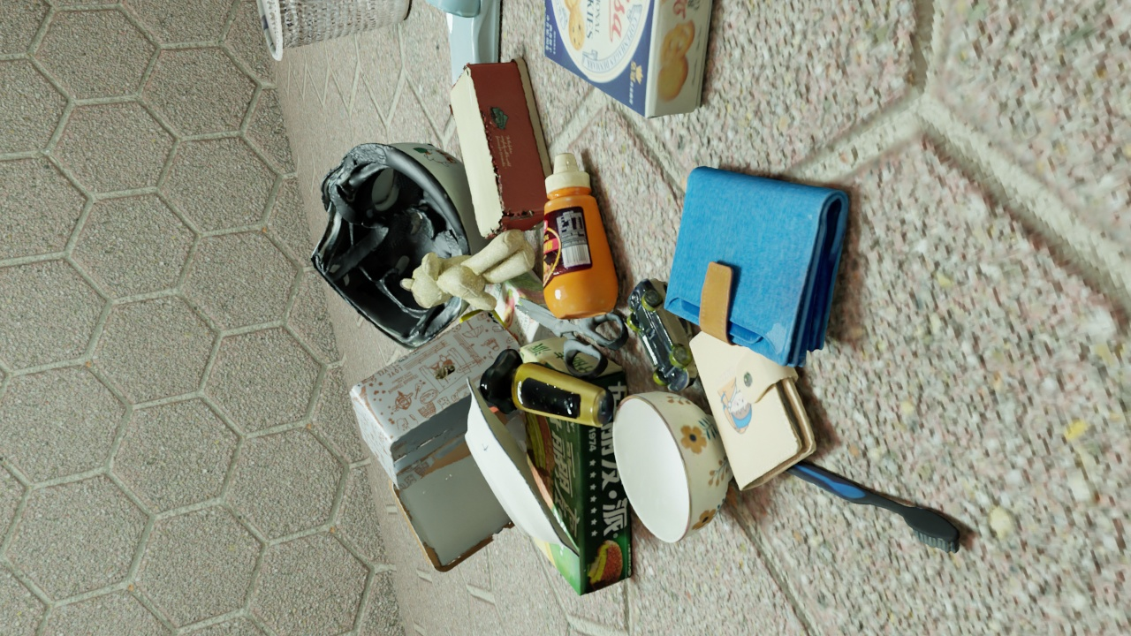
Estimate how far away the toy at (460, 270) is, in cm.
85.4
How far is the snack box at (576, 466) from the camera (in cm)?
82.1
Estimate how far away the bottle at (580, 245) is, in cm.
72.7
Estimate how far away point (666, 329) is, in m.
0.614
